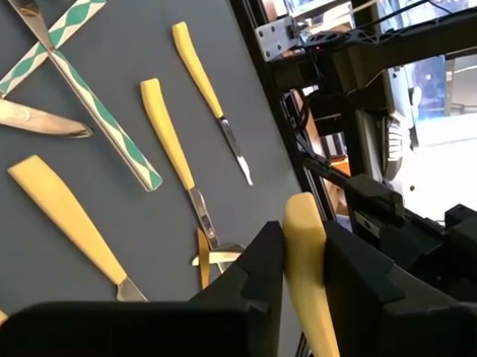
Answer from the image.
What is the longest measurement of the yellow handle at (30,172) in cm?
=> 11.0 centimeters
